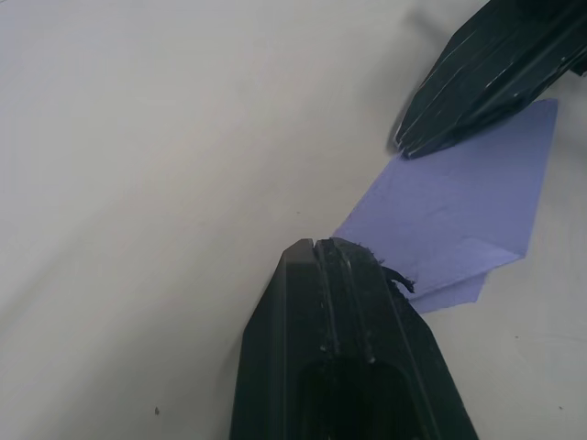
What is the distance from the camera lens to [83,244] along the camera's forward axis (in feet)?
0.30

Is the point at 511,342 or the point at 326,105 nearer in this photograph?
the point at 511,342

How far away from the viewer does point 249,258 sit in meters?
0.10

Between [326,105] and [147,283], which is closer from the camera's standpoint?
[147,283]

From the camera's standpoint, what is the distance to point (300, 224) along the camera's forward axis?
10.3 centimetres

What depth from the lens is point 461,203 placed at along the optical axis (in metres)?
0.10

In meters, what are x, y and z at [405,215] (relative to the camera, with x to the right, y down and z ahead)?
(0.031, -0.001, 0.101)

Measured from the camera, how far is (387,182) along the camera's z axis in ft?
0.36

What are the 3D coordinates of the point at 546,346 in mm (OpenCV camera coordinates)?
(63, 32, 89)

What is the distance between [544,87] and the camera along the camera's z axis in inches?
3.83

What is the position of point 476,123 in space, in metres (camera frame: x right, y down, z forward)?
(0.053, -0.028, 0.103)

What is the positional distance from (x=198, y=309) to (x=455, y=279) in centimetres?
6.7

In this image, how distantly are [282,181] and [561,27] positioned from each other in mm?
84

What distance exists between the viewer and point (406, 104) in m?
0.13

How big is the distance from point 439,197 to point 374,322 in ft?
0.18

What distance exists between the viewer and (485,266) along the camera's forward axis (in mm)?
97

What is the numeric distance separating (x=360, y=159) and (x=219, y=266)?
0.180 feet

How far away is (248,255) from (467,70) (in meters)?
0.08

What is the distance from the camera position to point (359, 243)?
0.318ft
